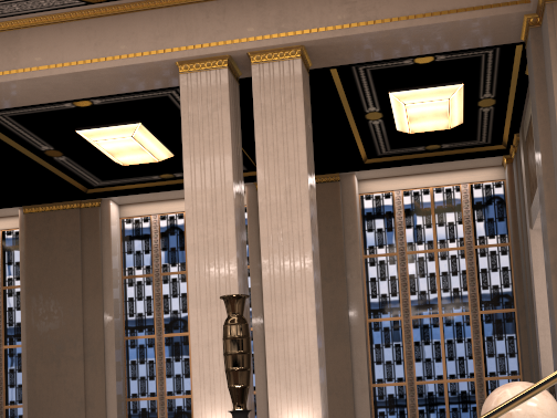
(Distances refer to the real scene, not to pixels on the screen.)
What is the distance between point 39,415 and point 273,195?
9.67 m

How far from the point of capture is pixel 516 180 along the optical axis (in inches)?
743

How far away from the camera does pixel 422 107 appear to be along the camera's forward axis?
16345mm

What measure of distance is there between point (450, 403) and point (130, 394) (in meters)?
6.75

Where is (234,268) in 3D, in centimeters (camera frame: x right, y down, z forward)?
(-59, 80, 1317)

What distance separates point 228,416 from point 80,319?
8.56 m

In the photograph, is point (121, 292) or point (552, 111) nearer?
point (552, 111)

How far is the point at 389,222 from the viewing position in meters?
20.4

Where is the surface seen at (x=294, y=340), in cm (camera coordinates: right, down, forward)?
(21, 173, 1280)

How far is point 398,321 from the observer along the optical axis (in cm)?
1992

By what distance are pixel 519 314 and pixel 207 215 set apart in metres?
8.08

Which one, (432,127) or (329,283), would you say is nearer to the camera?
(432,127)

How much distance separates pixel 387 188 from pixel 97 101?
23.5ft

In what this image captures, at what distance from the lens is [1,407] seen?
21049 millimetres

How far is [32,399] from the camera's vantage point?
799 inches

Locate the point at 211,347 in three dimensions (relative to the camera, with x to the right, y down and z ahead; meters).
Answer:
(-0.90, 1.87, 12.98)

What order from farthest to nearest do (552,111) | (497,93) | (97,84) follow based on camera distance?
1. (497,93)
2. (97,84)
3. (552,111)

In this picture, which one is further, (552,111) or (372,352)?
(372,352)

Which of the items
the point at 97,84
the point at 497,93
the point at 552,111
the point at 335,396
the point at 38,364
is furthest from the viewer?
the point at 38,364

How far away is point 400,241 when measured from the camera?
20.3 meters

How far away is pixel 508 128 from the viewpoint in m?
18.2

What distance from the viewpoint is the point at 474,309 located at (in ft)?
64.6

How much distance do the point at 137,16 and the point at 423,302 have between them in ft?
29.3
